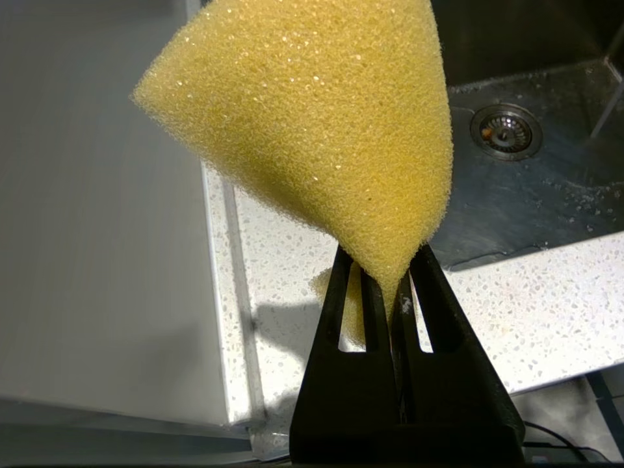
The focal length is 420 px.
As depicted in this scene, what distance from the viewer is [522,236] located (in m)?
0.590

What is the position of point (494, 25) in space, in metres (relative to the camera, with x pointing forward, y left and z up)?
(0.644, -0.288, 0.329)

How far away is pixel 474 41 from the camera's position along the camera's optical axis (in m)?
0.662

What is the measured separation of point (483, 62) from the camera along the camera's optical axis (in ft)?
2.280

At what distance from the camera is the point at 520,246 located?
581 mm

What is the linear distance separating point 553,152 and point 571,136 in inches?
1.79

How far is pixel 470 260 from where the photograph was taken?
58.4 cm

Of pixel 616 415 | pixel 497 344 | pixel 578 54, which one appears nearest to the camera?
pixel 497 344

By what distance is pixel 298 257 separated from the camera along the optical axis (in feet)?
1.265

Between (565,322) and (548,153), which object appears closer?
(565,322)

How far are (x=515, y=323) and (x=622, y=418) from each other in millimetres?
940

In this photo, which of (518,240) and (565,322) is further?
(518,240)

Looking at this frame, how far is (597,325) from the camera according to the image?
12.25 inches

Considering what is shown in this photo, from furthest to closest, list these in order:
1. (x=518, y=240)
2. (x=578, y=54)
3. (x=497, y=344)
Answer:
(x=578, y=54) → (x=518, y=240) → (x=497, y=344)

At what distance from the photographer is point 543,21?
2.140 ft

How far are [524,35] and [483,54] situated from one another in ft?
0.231

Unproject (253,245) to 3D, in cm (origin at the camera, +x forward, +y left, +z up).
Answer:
(39.5, 5.3, -1.0)

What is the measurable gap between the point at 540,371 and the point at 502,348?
32 millimetres

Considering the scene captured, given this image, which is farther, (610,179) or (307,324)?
(610,179)

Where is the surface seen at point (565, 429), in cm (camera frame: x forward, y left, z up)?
(104.3, -66.7, -51.5)

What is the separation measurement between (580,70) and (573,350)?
620 mm

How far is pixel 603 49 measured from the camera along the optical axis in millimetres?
705

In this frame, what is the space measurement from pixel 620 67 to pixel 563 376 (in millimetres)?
650
